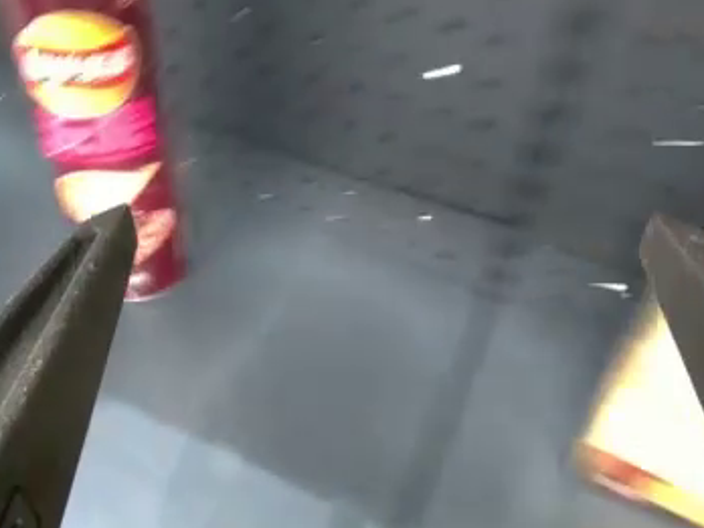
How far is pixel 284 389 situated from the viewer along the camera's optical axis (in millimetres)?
386

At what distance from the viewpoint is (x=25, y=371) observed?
8.0 cm

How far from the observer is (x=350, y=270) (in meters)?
0.450

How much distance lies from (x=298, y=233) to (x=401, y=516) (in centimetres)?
20.6

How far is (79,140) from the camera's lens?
1.110 feet

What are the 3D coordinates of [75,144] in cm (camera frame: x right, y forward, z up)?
(-14.4, 34.0, 6.2)

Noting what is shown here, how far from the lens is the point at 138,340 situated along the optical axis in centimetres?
40.3

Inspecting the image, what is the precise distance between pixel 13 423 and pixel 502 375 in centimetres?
35.6

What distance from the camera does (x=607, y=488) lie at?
13.98 inches

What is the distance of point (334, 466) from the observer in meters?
0.355

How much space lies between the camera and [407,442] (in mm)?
368

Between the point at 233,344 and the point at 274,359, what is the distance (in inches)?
1.06

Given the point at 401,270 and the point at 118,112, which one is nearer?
the point at 118,112

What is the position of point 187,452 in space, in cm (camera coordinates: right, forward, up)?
(-8.8, 35.5, -10.1)

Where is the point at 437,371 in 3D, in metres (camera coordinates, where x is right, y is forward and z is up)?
(0.052, 0.403, -0.065)

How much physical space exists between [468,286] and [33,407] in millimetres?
378

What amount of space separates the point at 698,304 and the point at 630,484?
280 millimetres

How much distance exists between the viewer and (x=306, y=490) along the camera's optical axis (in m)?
0.344

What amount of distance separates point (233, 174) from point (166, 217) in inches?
3.95

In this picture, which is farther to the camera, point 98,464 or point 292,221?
point 292,221

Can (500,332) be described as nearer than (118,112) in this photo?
No
